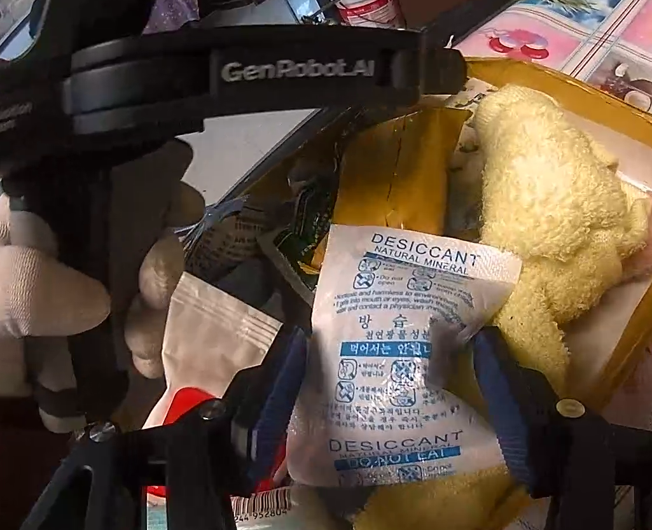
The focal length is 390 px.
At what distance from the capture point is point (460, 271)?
117 mm

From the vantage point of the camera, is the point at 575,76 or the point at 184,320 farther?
the point at 575,76

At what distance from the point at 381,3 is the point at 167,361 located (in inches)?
73.33

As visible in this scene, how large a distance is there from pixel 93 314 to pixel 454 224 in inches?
5.57

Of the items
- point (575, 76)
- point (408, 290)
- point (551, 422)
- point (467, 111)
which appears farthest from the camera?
point (575, 76)

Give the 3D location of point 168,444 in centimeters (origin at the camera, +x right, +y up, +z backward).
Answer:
(-3.3, -3.7, -7.0)

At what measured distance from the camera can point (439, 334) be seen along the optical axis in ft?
0.336

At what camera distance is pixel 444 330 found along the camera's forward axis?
4.09 inches

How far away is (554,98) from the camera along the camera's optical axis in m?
0.161

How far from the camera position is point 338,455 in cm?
10.4

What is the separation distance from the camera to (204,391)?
11.2 centimetres

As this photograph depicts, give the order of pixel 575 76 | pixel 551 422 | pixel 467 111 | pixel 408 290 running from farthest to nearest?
pixel 575 76, pixel 467 111, pixel 408 290, pixel 551 422

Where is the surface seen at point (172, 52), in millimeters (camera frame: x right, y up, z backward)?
(-34, 42, -68)

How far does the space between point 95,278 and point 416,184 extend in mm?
118

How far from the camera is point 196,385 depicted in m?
0.112

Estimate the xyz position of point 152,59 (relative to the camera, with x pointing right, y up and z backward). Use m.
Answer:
(-0.038, 0.041, -0.067)

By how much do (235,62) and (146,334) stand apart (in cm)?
9.6

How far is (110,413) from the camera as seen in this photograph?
0.132 metres

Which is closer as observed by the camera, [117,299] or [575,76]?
[117,299]

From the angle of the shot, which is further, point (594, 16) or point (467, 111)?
point (594, 16)

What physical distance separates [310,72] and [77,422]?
0.148m

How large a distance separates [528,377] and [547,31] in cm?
27.8

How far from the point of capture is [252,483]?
0.071 m
